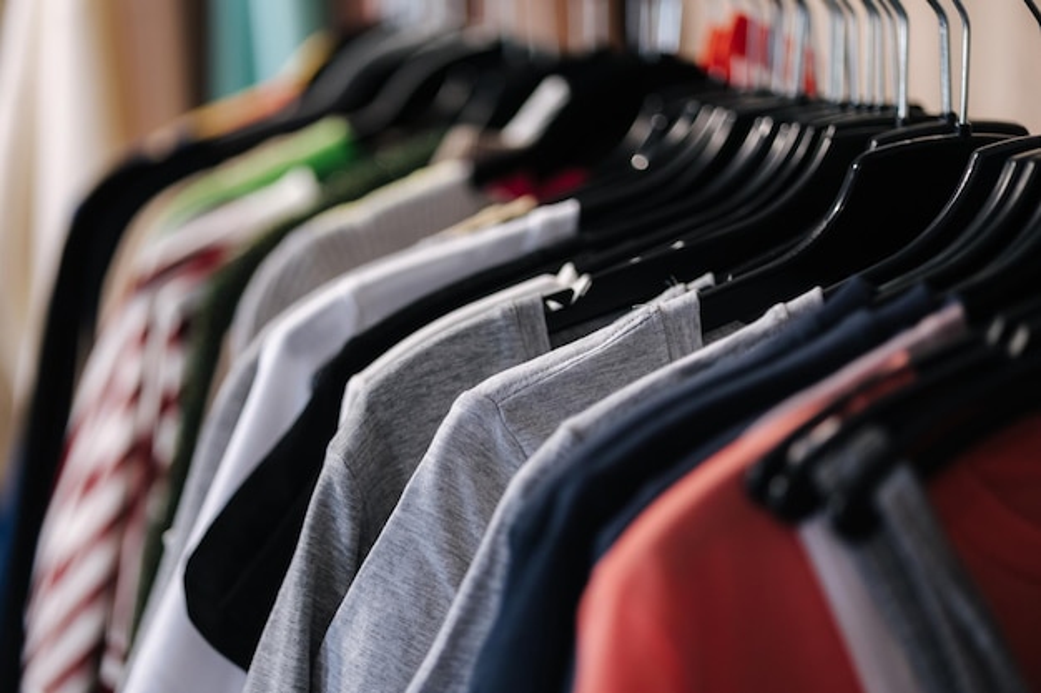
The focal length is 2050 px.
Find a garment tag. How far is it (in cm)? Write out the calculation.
Position in the image: (537, 112)
Opposite edges: (509, 145), (566, 80)
Size in pixels = sqrt((566 - 509)^2 + (145 - 80)^2) = 86 px
Physical size ≈ 5.8 cm
Depth = focal length * physical size / size in pixels = 2050 * 5.8 / 86 = 138.3 cm
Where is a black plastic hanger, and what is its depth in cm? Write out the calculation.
Position in the image: (712, 248)
Opposite edges: (549, 321), (875, 132)
Size in pixels = sqrt((875 - 549)^2 + (321 - 132)^2) = 377 px
Physical size ≈ 18.4 cm
Depth = focal length * physical size / size in pixels = 2050 * 18.4 / 377 = 100.1 cm
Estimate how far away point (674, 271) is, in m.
0.989
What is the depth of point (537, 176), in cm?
130.5
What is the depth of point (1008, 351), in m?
0.818
